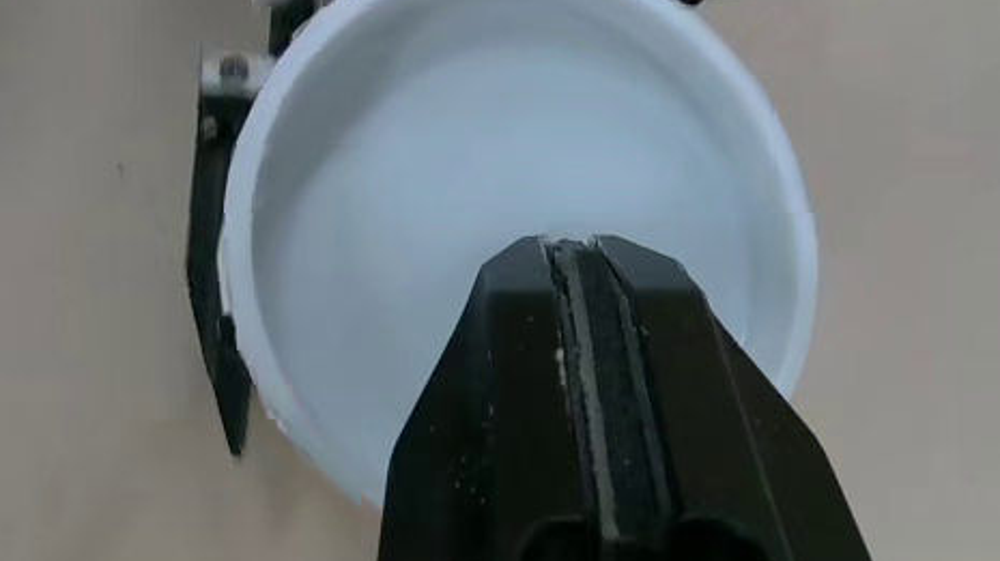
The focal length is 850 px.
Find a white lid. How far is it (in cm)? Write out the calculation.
Location: (519, 200)
Opposite edges: (227, 276), (782, 129)
Size in pixels = sqrt((782 - 227)^2 + (276 - 129)^2) = 574 px
Real size ≈ 6.7 cm
Distance from the camera = focal length * real size / size in pixels = 850 * 6.7 / 574 = 9.9 cm
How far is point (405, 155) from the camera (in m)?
0.104
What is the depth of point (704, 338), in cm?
6.9
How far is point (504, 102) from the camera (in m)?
0.105
